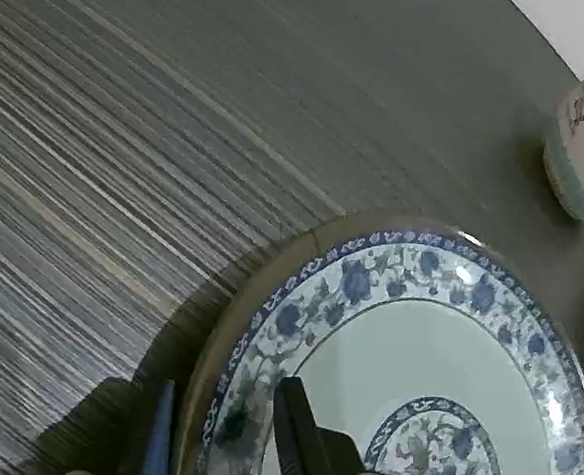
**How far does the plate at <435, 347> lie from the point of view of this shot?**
I'd estimate 18 cm.

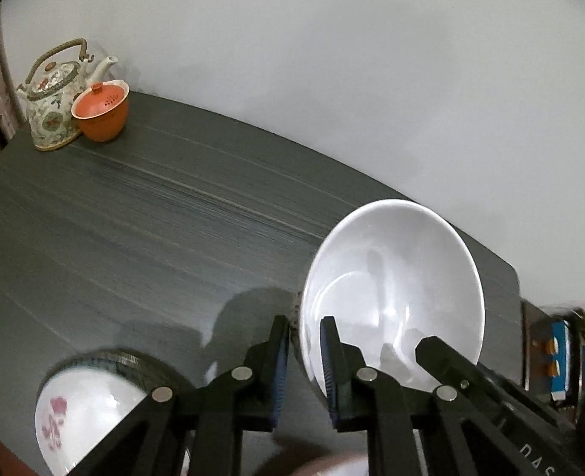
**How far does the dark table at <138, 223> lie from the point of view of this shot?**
I'd estimate 25 cm.

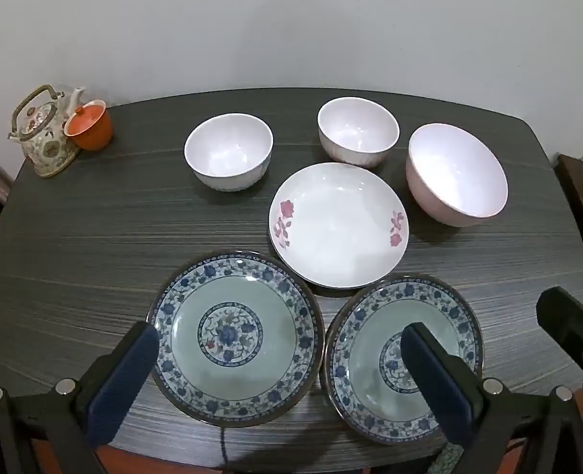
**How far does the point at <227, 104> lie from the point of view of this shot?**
I'd estimate 53 cm.

